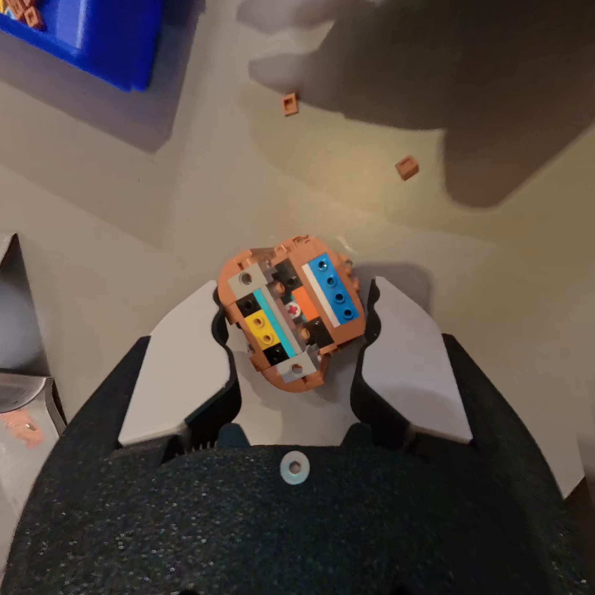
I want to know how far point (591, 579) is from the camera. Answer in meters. 0.13 m.
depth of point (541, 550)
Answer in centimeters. 4 cm.
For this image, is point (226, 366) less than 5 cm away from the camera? No.
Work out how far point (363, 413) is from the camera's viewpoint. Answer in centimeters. 7 cm.
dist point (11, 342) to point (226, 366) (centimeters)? 30 cm.
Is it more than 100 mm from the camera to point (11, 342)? Yes.
